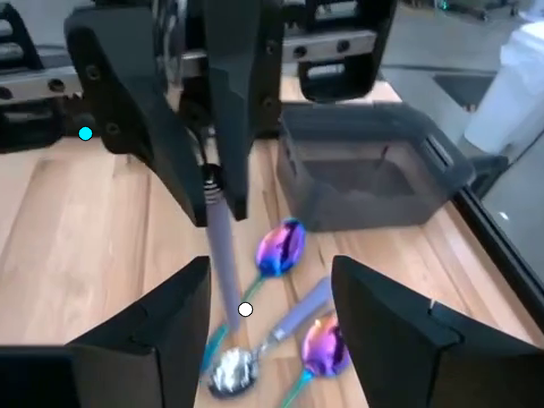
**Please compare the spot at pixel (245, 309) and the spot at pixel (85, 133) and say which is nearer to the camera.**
the spot at pixel (245, 309)

